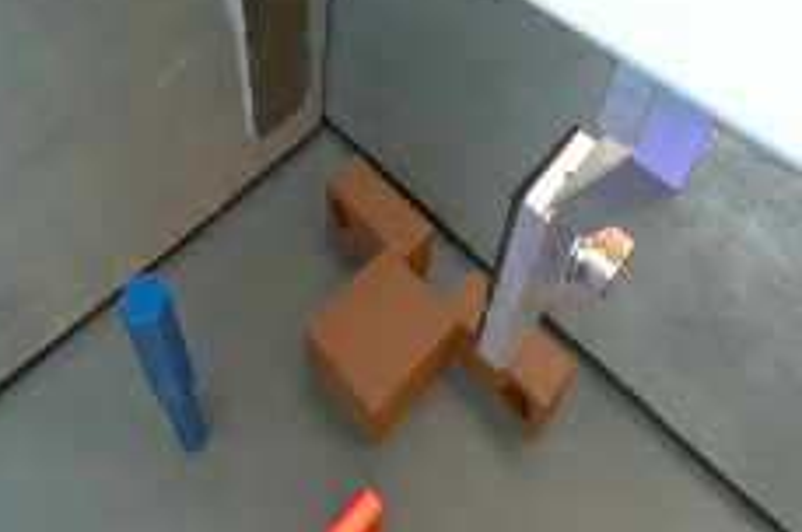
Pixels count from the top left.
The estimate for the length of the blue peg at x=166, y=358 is 96 mm.
